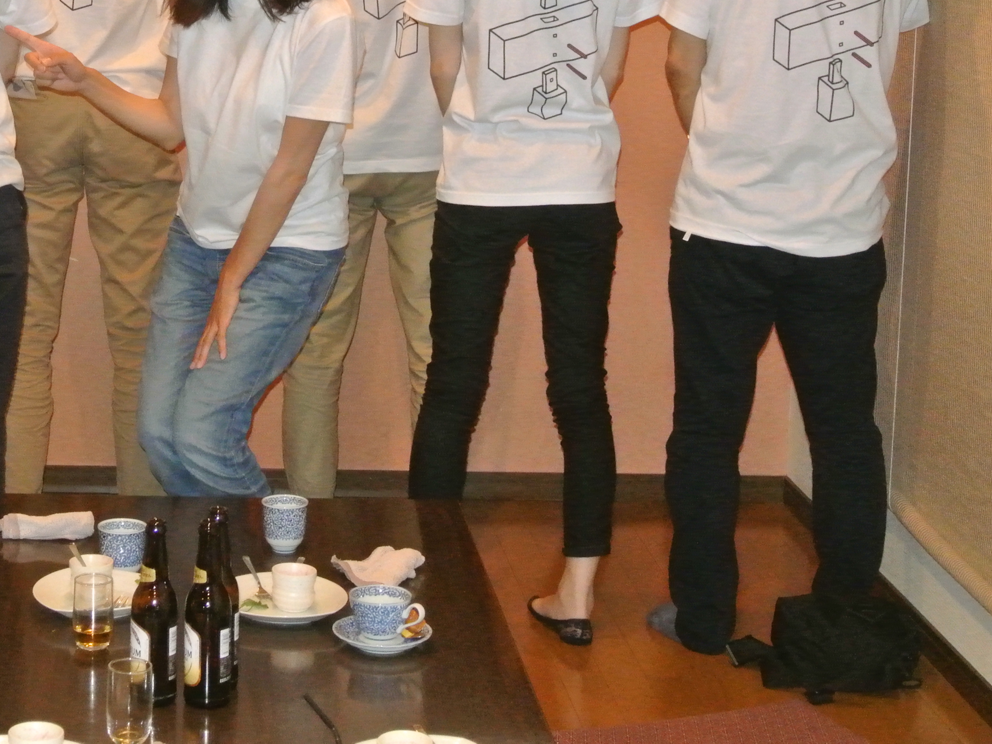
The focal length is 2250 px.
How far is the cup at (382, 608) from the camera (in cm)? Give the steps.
Opposite edges: (353, 612), (424, 612)
Physical size ≈ 9.8 cm
Size in pixels = 424 - 353 = 71 px
Distance from the camera = focal length * physical size / size in pixels = 2250 * 9.8 / 71 = 310.6 cm
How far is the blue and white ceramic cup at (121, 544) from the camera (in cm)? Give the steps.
Opposite edges: (121, 517), (121, 568)
Physical size ≈ 7.6 cm
Size in pixels = 568 - 517 = 51 px
Distance from the camera = focal length * physical size / size in pixels = 2250 * 7.6 / 51 = 335.3 cm
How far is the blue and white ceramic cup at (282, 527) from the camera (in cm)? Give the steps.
Opposite edges: (285, 493), (285, 554)
Physical size ≈ 9.4 cm
Size in pixels = 554 - 493 = 61 px
Distance from the camera = focal length * physical size / size in pixels = 2250 * 9.4 / 61 = 346.7 cm
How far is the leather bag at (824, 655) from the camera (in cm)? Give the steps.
Opposite edges: (728, 646), (921, 646)
Physical size ≈ 34.2 cm
Size in pixels = 921 - 728 = 193 px
Distance from the camera = focal length * physical size / size in pixels = 2250 * 34.2 / 193 = 398.7 cm
